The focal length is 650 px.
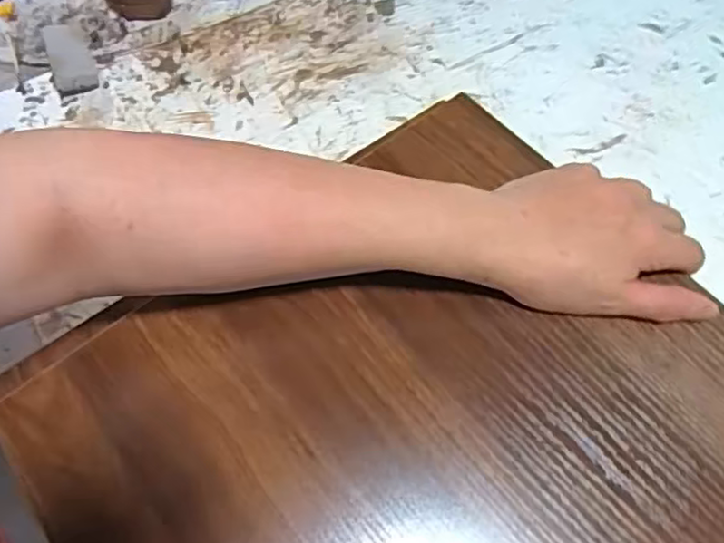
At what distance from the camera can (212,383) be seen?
32.6 cm

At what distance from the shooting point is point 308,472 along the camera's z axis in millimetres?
311

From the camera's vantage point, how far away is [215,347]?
0.33m

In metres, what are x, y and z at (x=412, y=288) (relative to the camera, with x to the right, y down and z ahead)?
(0.026, 0.009, 0.359)

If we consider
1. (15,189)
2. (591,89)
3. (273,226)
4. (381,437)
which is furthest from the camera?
(591,89)

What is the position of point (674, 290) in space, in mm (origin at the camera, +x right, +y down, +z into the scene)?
(158, 9, 346)

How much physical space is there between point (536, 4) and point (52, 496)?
0.59 metres

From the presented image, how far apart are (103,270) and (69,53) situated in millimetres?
417

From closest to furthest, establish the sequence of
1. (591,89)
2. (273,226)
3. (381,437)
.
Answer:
(273,226), (381,437), (591,89)

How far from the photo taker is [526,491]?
1.030ft

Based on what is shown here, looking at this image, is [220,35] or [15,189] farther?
[220,35]

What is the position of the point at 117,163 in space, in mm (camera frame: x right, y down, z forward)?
(-101, -45, 259)

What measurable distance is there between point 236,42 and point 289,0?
0.08 m

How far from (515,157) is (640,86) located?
0.882ft

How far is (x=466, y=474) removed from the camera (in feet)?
1.03

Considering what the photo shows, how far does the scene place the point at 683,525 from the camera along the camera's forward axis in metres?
0.31

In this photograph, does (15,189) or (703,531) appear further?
(703,531)

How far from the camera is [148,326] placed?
0.34 metres

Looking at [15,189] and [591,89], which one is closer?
[15,189]

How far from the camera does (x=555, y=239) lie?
328 millimetres

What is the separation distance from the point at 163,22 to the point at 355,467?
47.7 cm

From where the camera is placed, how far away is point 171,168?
0.27 m

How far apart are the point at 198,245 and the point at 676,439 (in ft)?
0.80
